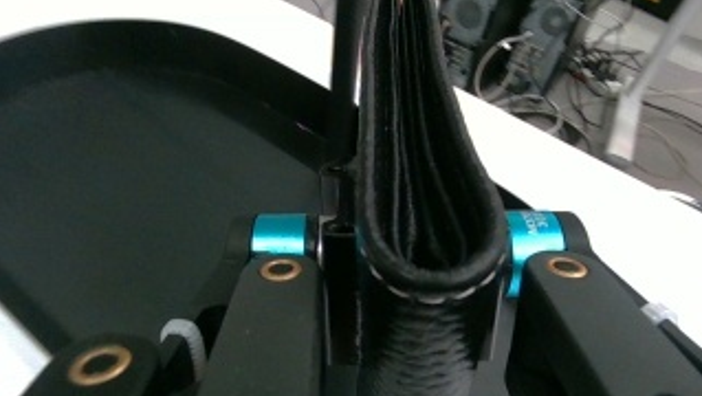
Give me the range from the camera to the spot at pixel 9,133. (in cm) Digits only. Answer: 22.1
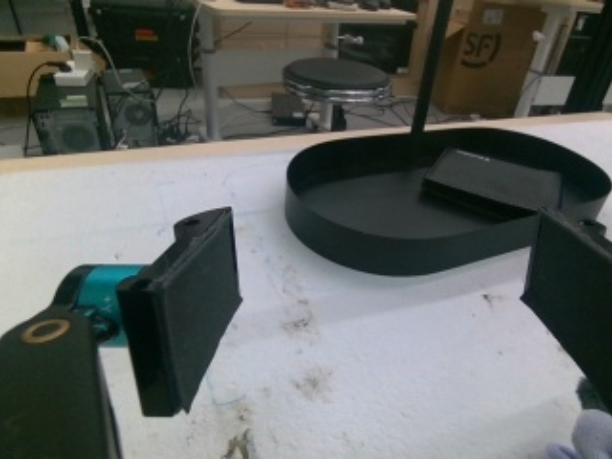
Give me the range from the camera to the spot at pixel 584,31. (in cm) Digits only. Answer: 208.6
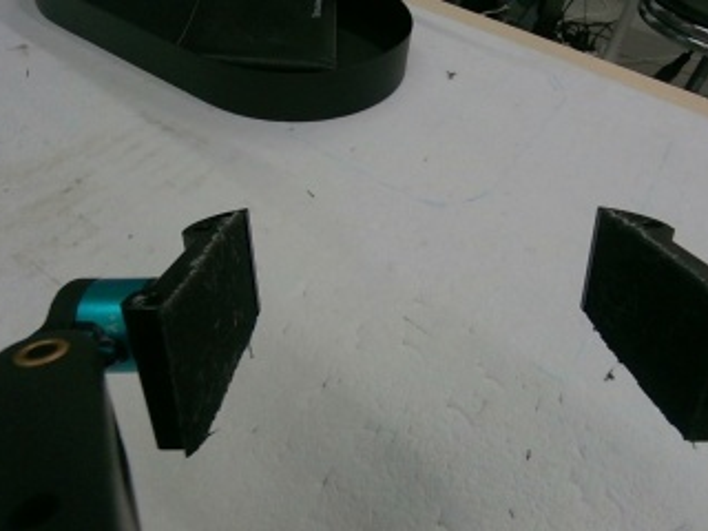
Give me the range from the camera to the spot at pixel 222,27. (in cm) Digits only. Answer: 31.8
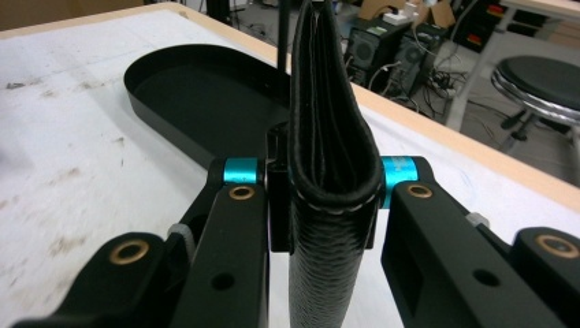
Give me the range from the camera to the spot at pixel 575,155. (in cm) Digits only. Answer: 140.7
